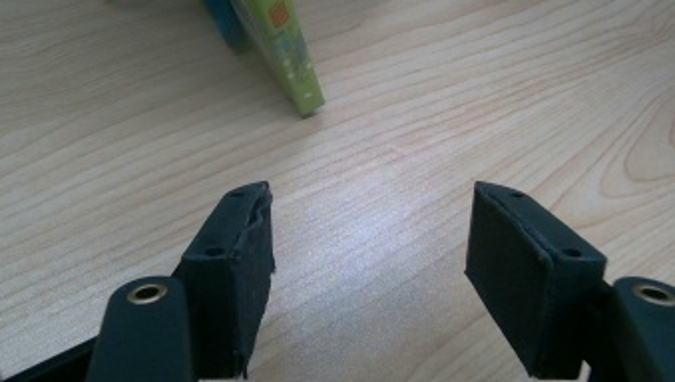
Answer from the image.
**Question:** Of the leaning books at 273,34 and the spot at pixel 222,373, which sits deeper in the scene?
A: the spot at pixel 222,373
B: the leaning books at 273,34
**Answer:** B: the leaning books at 273,34

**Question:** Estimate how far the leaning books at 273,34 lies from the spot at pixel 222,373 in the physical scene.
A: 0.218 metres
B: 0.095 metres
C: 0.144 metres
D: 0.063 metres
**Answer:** B: 0.095 metres

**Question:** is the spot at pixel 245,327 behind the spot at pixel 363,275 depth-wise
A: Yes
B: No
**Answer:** B: No

